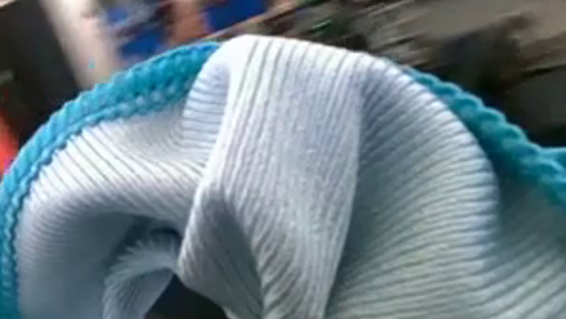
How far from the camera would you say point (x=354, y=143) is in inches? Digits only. 3.2
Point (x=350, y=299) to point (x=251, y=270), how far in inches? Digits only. 0.5
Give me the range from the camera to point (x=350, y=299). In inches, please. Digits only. 3.1
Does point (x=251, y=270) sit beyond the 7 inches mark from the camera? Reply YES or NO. NO
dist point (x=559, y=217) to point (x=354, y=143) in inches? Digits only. 1.1
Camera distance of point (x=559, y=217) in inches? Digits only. 3.3
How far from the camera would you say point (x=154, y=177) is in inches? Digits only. 3.3
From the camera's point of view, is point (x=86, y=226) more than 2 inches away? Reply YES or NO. YES
